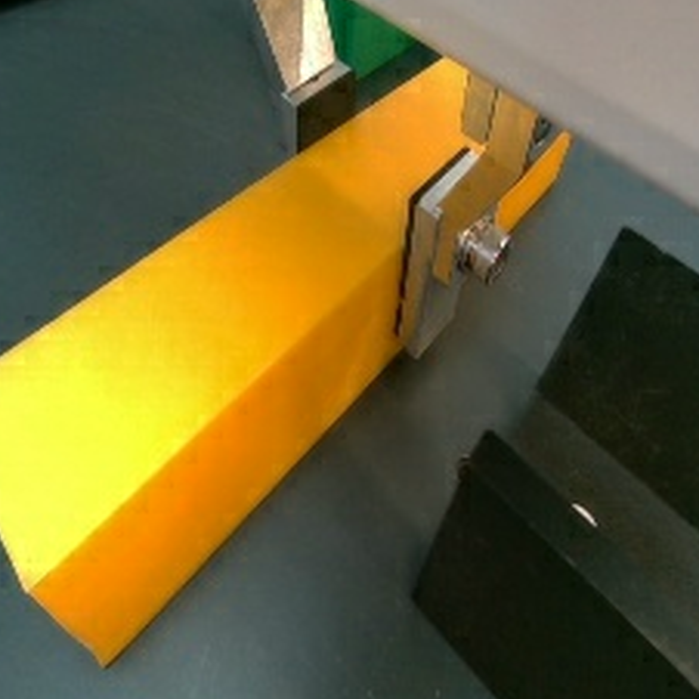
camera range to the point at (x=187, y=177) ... 0.182 metres.
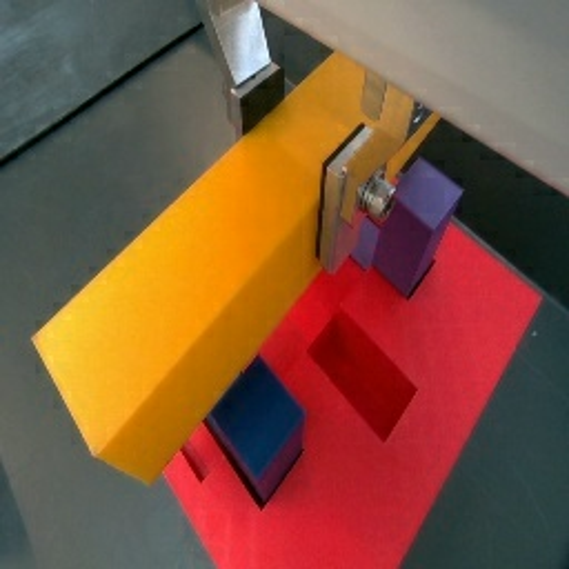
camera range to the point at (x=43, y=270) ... 0.318 metres.
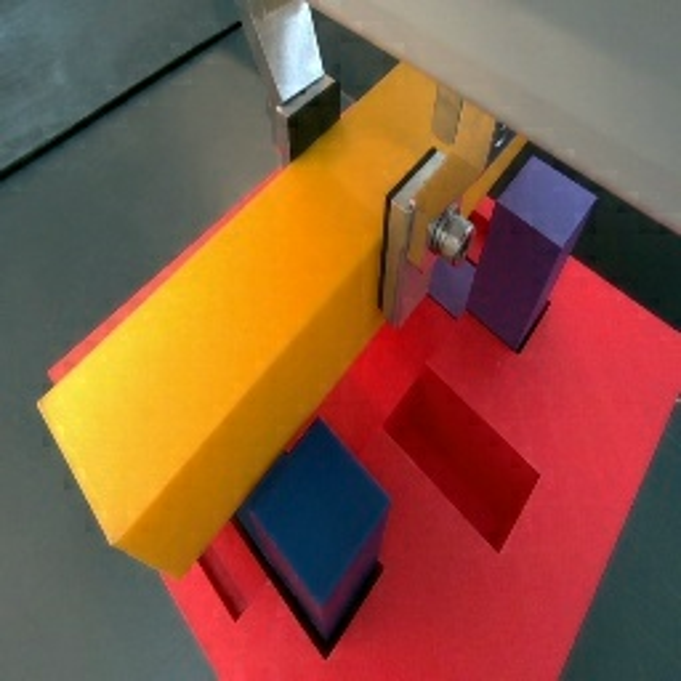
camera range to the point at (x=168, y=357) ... 0.101 metres.
